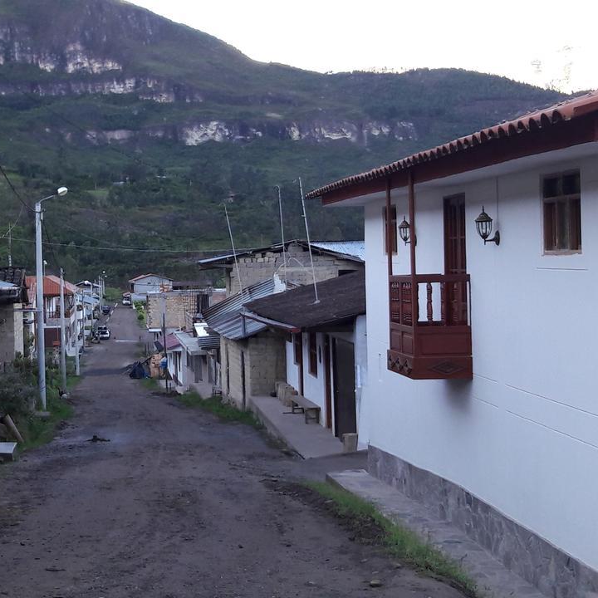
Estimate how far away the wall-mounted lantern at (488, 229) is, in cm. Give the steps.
Edge pixels: (481, 208), (499, 244)
Actual span ≈ 41.3 cm
Apparent span = √((499 − 481)² + (244 − 208)²) = 40 px
Focal length ≈ 940 px
Distance = focal length × actual span / apparent span = 940 × 41.3 / 40 = 970.5 cm
